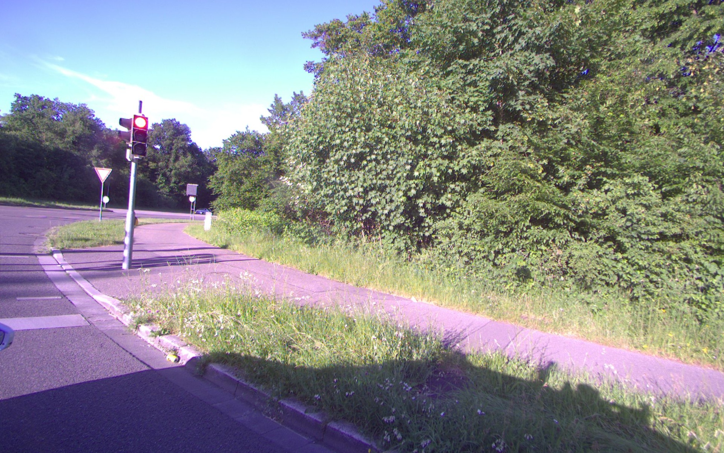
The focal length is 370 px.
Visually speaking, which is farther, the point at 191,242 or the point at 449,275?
the point at 191,242

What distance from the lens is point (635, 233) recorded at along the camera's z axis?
6.69 metres

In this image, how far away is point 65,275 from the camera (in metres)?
7.17

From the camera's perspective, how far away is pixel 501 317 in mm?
6698

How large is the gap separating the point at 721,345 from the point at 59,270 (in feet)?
38.2

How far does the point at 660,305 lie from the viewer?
21.1 ft

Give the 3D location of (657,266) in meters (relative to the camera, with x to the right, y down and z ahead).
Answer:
(5.16, 0.50, 6.54)

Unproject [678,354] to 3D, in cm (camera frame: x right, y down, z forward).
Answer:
(461, 166, 544)

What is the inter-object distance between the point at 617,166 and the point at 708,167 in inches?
60.6

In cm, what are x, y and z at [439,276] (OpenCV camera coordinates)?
(180, 90, 886)

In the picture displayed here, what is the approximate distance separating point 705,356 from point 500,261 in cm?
354

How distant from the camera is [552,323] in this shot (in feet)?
20.9

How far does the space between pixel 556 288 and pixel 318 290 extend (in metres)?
4.85

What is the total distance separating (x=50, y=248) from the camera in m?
9.73

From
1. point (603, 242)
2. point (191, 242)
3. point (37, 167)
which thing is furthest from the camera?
point (37, 167)

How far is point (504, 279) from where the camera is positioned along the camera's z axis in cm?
825

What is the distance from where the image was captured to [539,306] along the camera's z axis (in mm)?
7385

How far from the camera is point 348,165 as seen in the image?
437 inches

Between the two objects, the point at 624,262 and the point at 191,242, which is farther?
the point at 191,242

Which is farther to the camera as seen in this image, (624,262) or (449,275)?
(449,275)

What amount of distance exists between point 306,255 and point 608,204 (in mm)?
7192

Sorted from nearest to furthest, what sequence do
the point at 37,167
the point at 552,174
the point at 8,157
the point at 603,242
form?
the point at 603,242 → the point at 552,174 → the point at 8,157 → the point at 37,167

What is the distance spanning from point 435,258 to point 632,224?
14.8ft
